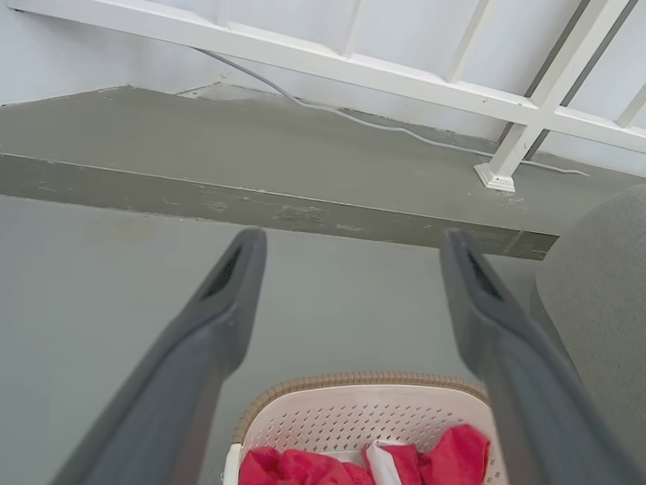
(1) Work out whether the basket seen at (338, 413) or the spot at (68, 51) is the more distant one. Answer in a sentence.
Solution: Between the basket seen at (338, 413) and the spot at (68, 51), the more distant from the lens is the spot at (68, 51).
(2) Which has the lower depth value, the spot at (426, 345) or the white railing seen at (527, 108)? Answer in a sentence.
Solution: Comparing how far the spot at (426, 345) and the white railing seen at (527, 108) are from the camera, the nearer is the spot at (426, 345).
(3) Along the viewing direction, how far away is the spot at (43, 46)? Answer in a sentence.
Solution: Along the camera's viewing axis, the spot at (43, 46) is 639mm out.
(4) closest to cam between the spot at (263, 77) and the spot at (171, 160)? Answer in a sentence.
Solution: Between the spot at (263, 77) and the spot at (171, 160), the one that comes first in depth is the spot at (171, 160).
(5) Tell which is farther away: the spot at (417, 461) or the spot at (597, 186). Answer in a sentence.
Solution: Looking at the spot at (417, 461) and the spot at (597, 186), the one further back is the spot at (597, 186).
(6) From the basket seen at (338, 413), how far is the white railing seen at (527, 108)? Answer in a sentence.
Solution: A straight line from the basket seen at (338, 413) to the white railing seen at (527, 108) would be 632mm long.
